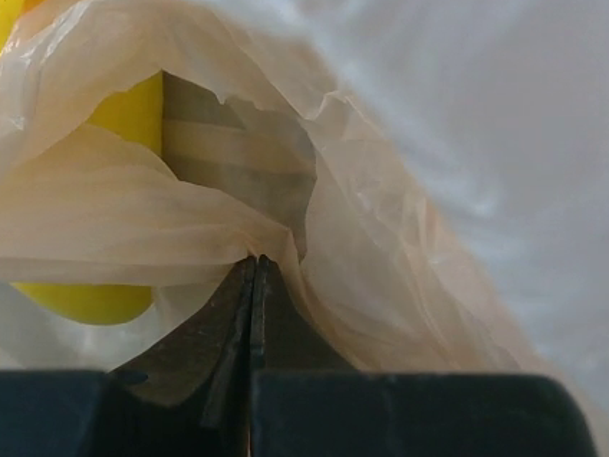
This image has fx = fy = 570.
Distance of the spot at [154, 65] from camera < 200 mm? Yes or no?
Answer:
Yes
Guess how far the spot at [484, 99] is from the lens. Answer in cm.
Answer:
Approximately 13.1 cm
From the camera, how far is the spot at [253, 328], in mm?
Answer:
Approximately 99 mm
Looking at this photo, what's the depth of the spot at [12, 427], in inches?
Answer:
Approximately 1.2 in
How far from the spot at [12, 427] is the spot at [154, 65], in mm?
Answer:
Approximately 125 mm
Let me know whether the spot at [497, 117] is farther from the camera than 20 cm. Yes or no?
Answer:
No
